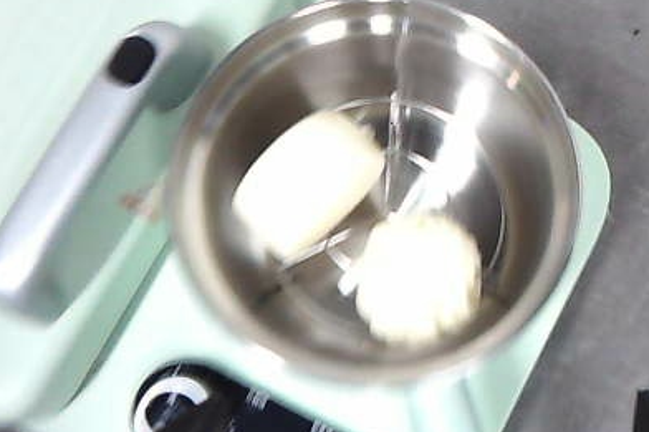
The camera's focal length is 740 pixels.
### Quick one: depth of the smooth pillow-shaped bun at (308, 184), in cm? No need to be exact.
29 cm, roughly.

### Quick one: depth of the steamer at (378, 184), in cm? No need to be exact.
31 cm, roughly.

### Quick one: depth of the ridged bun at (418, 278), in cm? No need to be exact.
30 cm, roughly.

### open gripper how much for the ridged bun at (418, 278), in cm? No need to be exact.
Maybe 5 cm.

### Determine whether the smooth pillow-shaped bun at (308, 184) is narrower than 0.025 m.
No.

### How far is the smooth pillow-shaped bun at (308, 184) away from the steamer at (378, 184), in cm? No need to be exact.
They're about 3 cm apart.

